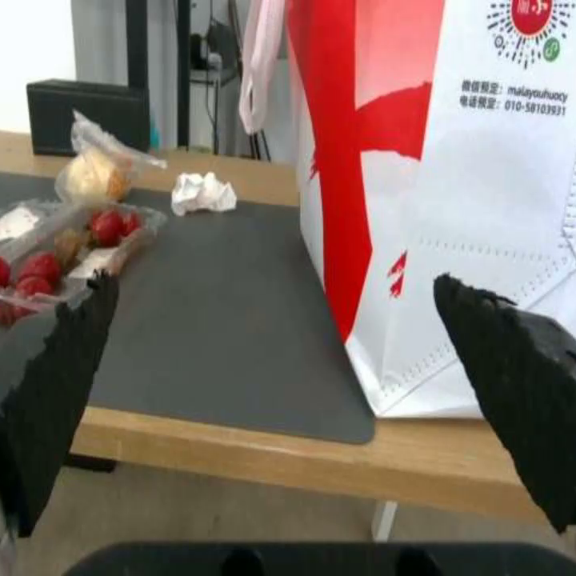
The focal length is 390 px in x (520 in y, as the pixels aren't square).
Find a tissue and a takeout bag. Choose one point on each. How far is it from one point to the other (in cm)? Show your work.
Tissue: pixel (197, 193), depth ≈ 54.3 cm
Takeout bag: pixel (463, 125), depth ≈ 22.0 cm
Gap across the image ≈ 19.5 cm
Depth gap = 54.3 - 22.0 = 32.3 cm
Total distance = sqrt(gap across the image^2 + depth gap^2) = sqrt(19.5^2 + 32.3^2) = 37.7 cm
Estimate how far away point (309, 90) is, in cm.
29.2
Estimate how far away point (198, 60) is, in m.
2.052
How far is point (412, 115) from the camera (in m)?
0.226
